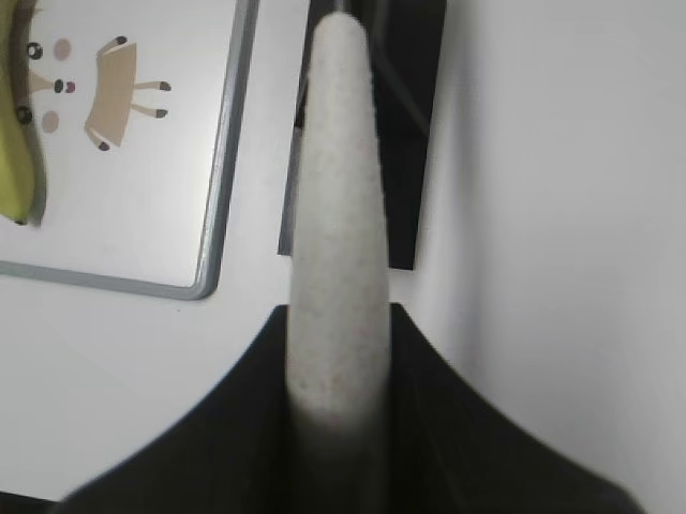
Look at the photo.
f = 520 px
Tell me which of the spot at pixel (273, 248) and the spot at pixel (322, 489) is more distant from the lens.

the spot at pixel (273, 248)

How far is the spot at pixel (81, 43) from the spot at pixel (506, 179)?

10.1 inches

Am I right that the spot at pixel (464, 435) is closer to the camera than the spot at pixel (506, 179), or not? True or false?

true

